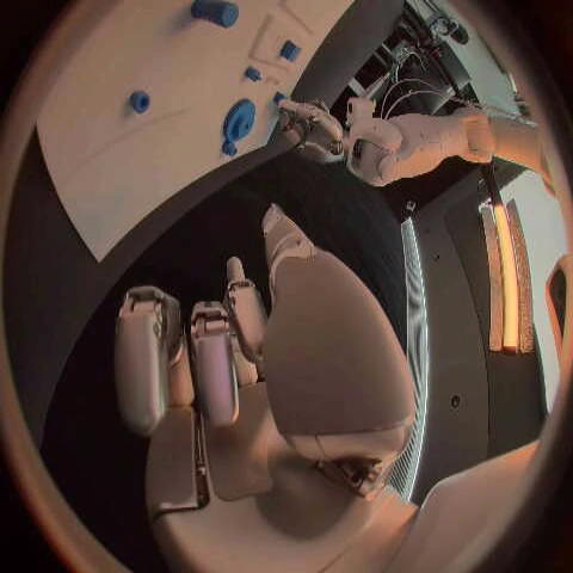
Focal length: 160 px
- sensor-to-point at 149,239 distance: 0.22 m.
- sensor-to-point at 375,196 distance: 1.85 m.
- sensor-to-point at 266,124 distance: 0.28 m.
- sensor-to-point at 399,233 distance: 2.01 m.
- sensor-to-point at 332,172 distance: 1.38 m.
